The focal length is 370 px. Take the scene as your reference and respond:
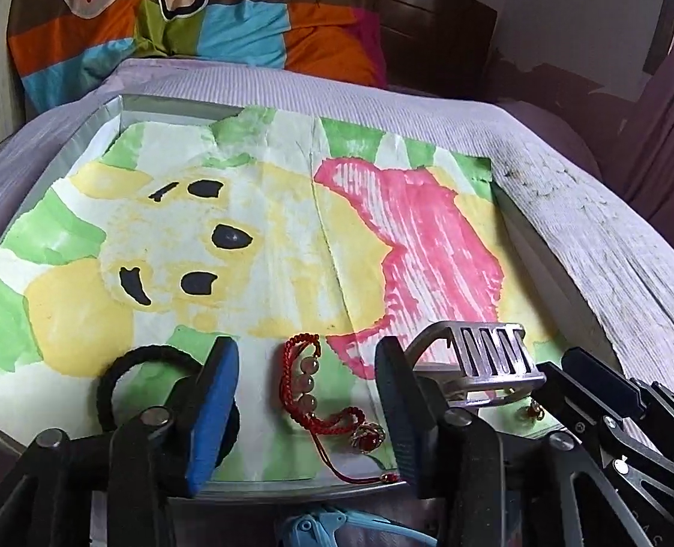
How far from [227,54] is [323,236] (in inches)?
37.32

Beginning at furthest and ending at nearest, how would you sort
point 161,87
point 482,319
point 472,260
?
1. point 161,87
2. point 472,260
3. point 482,319

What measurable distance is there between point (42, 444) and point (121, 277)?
110 millimetres

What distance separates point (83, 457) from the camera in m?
0.062

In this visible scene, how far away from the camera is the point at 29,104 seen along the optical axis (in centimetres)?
79.4

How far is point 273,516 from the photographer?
11.2 centimetres

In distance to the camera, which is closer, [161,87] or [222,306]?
[222,306]

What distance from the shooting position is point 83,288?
137 millimetres

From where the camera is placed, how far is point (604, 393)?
145mm

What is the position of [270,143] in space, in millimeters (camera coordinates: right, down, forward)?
(-49, -97, 260)

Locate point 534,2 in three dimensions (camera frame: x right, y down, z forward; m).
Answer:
(0.937, -1.191, 1.146)

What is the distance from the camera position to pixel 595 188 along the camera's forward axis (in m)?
0.430

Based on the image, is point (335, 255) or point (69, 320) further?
point (335, 255)

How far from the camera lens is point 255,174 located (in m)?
0.246

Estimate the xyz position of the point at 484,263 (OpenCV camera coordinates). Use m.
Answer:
(0.117, -0.007, 0.276)

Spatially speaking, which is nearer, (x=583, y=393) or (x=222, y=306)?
(x=583, y=393)

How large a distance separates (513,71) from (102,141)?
171.7 cm

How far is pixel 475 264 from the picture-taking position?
0.272 metres

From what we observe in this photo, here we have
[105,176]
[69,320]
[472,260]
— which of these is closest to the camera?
[69,320]

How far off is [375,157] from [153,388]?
0.240 m

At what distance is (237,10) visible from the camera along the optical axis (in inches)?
35.75

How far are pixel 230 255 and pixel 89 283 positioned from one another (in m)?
0.076

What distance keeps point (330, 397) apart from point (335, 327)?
0.131 ft
